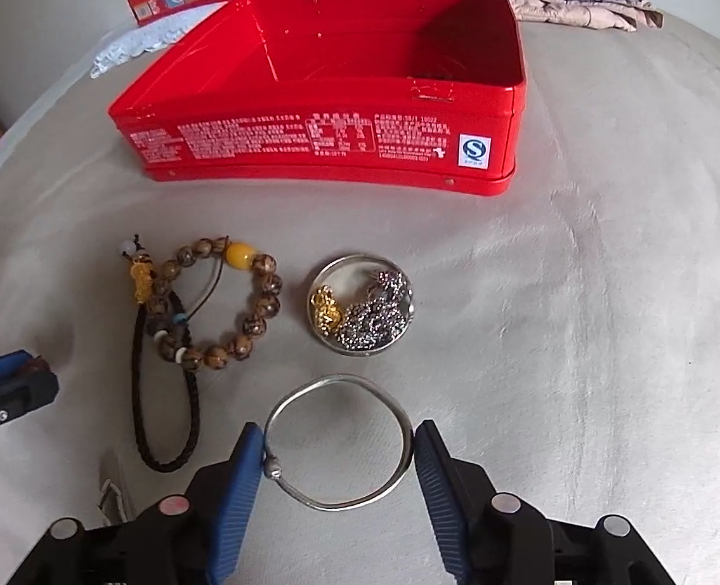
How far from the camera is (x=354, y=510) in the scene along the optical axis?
5.14 inches

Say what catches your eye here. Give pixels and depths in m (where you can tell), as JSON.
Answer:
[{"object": "bead bracelet", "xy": [211, 304]}, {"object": "dish", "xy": [362, 304], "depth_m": 0.166}, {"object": "thin silver bangle", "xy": [339, 443]}, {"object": "open red tin", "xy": [327, 108], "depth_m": 0.172}]

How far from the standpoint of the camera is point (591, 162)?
7.99 inches

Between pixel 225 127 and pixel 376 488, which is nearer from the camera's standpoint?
pixel 376 488

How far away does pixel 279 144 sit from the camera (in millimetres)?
199

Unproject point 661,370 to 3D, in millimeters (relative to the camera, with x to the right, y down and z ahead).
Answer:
(140, 31, 137)

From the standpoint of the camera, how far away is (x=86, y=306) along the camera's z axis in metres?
0.201

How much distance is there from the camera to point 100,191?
0.260 meters

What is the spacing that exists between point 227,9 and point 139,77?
0.447 feet

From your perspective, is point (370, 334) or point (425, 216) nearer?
point (370, 334)

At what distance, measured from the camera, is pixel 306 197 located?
0.213 m

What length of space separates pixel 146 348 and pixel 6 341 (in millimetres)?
157

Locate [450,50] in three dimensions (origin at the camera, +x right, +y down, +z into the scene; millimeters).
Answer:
(81, -213, 287)

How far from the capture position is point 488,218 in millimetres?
189

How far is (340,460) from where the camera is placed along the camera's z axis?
0.141m

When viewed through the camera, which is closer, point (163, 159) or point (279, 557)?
point (279, 557)

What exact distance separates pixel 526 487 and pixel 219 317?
15.6 centimetres

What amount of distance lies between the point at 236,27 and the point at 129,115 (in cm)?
18.9
